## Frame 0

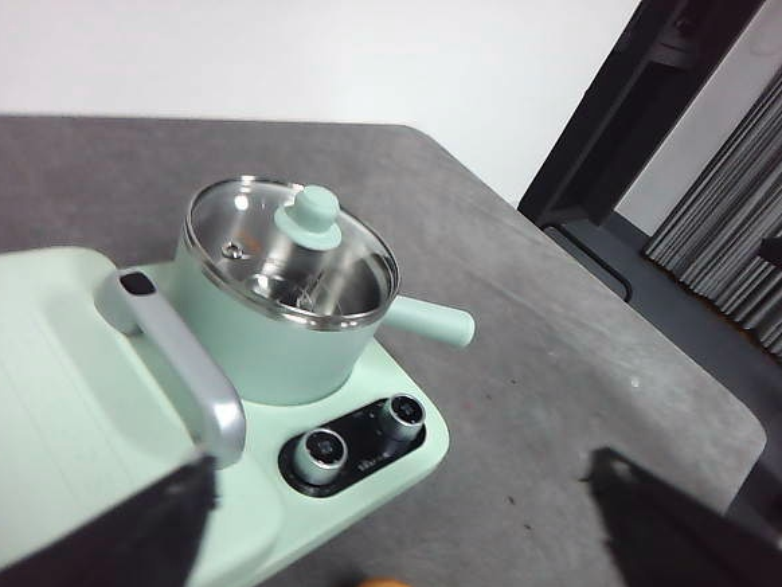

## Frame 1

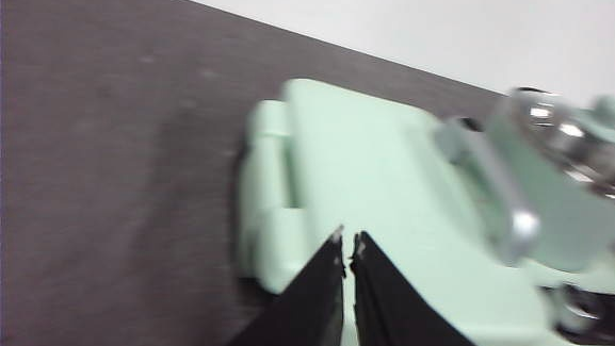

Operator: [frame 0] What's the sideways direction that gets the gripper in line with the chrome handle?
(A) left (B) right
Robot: (A)
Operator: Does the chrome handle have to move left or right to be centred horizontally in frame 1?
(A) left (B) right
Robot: (A)
